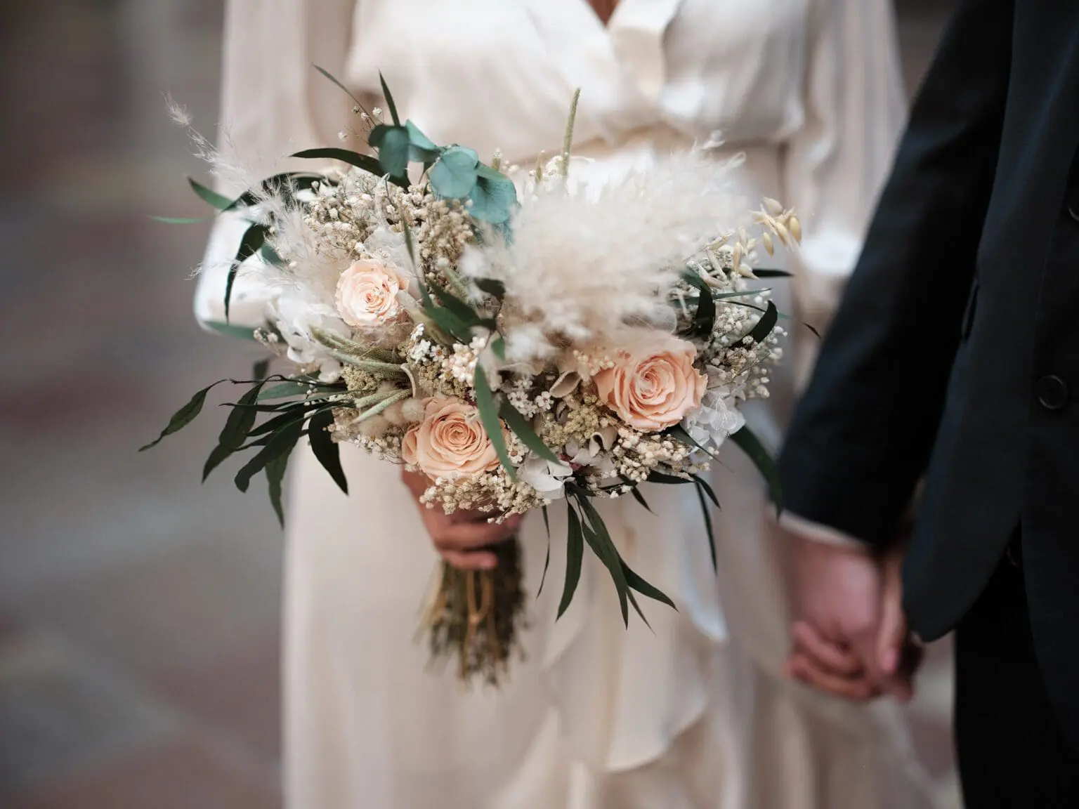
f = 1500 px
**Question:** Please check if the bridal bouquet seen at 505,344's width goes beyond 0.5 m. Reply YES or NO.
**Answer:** NO

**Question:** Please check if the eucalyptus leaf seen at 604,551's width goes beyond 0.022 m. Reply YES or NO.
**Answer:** NO

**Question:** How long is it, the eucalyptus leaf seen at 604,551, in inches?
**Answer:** 2.9 in

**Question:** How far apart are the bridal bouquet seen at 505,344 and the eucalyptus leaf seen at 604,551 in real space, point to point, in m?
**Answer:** 0.121 m

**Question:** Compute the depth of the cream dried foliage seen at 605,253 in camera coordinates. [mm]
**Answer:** 706 mm

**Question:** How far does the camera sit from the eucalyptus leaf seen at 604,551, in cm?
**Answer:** 76.3 cm

